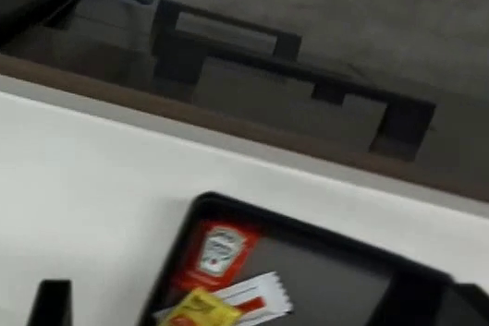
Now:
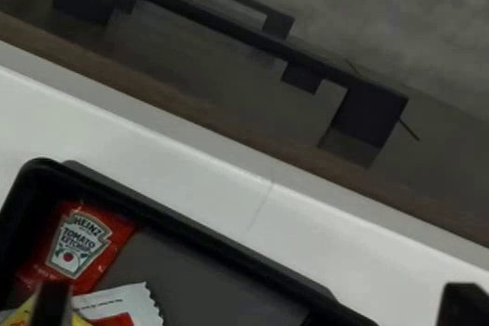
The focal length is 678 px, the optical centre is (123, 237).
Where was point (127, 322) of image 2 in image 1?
[260, 303]
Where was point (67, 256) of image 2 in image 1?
[213, 261]
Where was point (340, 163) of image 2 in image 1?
[396, 162]
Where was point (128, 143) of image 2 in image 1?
[250, 173]
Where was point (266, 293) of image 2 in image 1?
[361, 267]
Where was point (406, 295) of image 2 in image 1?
[464, 253]
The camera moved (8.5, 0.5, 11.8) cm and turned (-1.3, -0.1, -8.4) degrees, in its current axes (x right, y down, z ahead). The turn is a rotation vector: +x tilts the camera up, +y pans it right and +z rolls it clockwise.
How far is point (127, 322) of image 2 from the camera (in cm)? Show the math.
In image 1: (260, 303)
Lens distortion: small
With the camera's turn undone = (260, 303) rotated by (1.3, 0.1, 8.4) degrees = (251, 307)
Disparity in x = 251 - 127 = 124 px
Pixels from centre = 251 - 123 = 128 px
Depth = (focal length × move right - pixels from centre × move ahead) / disparity = (678 × 8.5 - 128 × 11.8) / 124 = (5763 - 1510.4) / 124 = 4252.6 / 124 = 34.3 cm
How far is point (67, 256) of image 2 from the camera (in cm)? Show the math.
In image 1: (213, 261)
Lens distortion: small
With the camera's turn undone = (213, 261) rotated by (1.3, 0.1, 8.4) degrees = (211, 259)
Disparity in x = 211 - 67 = 144 px
Pixels from centre = 211 - 123 = 88 px
Depth = (focal length × move right - pixels from centre × move ahead) / disparity = (678 × 8.5 - 88 × 11.8) / 144 = (5763 - 1038.4) / 144 = 4724.6 / 144 = 32.8 cm
